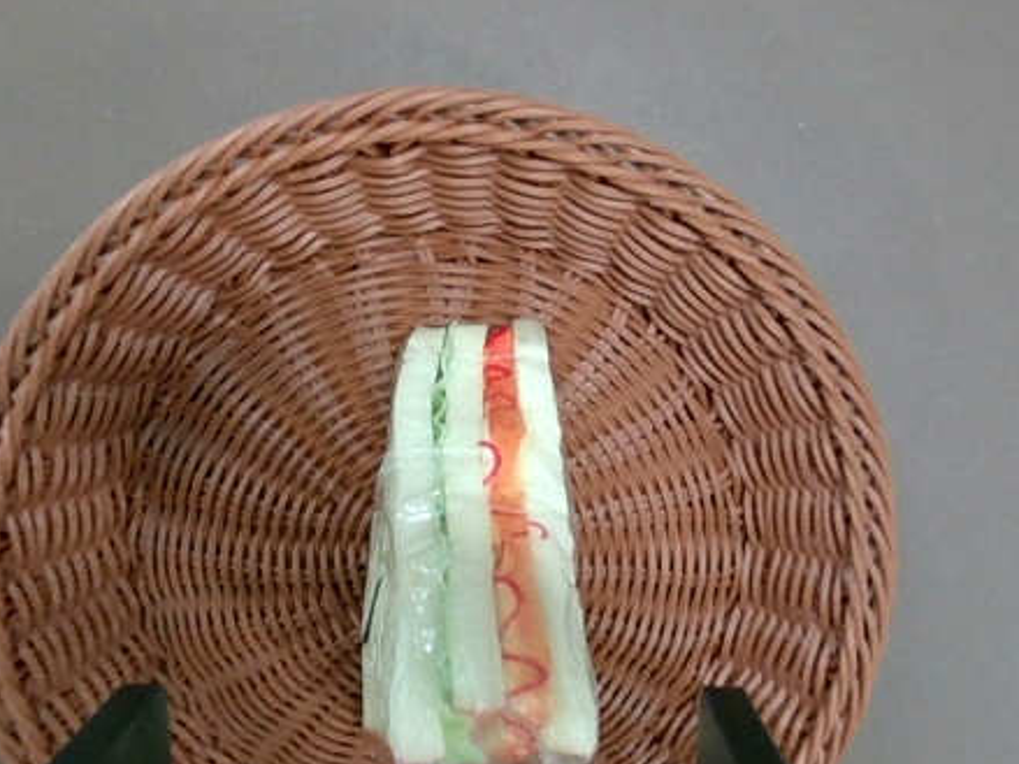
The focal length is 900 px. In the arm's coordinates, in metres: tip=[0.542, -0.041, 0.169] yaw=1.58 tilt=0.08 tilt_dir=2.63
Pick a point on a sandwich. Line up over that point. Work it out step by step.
Sandwich: pixel (474, 565)
Spot straight below the gripper: (448, 591)
Offset right in the picture ≈ 0.006 m
Offset up in the picture ≈ 0.006 m
Picture right, in the arm's axes = (cos(yaw), sin(yaw)) = (cos(1.58), sin(1.58)) = (-0.009, 1.000)
Picture up, in the arm's axes = (-sin(yaw), cos(yaw)) = (-1.000, -0.009)
Move = offset right × picture right + offset up × picture up = 0.006 × (-0.009, 1.000) + 0.006 × (-1.000, -0.009) = (-0.006, 0.006) m
New position = tip + move = (0.542, -0.041) + (-0.006, 0.006) = (0.536, -0.035) m
Length of the move = √((-0.006)² + 0.006²) = 0.008 m
Already lined up (within 0.02 m)? 0.008 < 0.02, so yes
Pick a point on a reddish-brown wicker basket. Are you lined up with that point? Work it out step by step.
Reddish-brown wicker basket: pixel (177, 426)
Spot straight below the gripper: (448, 591)
Offset right in the picture ≈ -0.096 m
Offset up in the picture ≈ 0.035 m
Picture right, in the arm's axes = (cos(yaw), sin(yaw)) = (cos(1.58), sin(1.58)) = (-0.009, 1.000)
Picture up, in the arm's axes = (-sin(yaw), cos(yaw)) = (-1.000, -0.009)
Move = offset right × picture right + offset up × picture up = -0.096 × (-0.009, 1.000) + 0.035 × (-1.000, -0.009) = (-0.034, -0.096) m
New position = tip + move = (0.542, -0.041) + (-0.034, -0.096) = (0.508, -0.137) m
Length of the move = √((-0.034)² + (-0.096)²) = 0.102 m
Lined up (within 0.02 m)? 0.102 ≥ 0.02, so no
